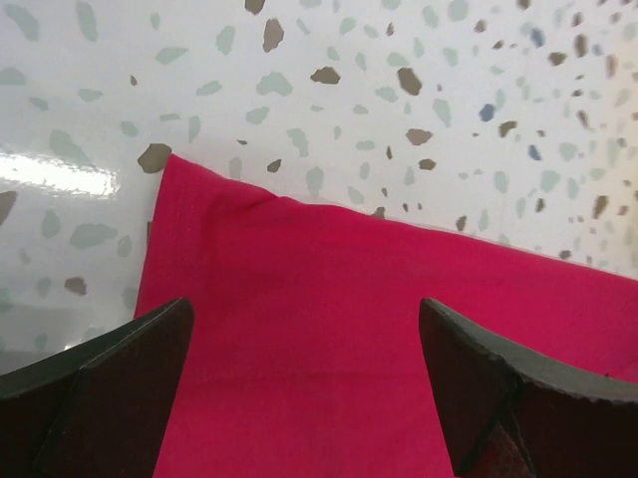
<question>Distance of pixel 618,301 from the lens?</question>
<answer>It's roughly 35.3 cm from the lens.</answer>
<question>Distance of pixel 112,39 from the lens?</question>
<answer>It's roughly 20.1 cm from the lens.</answer>
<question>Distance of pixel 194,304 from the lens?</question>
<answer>It's roughly 21.9 cm from the lens.</answer>
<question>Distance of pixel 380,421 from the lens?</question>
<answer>It's roughly 26.6 cm from the lens.</answer>
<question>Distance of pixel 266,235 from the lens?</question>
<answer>It's roughly 23.3 cm from the lens.</answer>
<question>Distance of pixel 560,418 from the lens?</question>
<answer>It's roughly 6.1 cm from the lens.</answer>
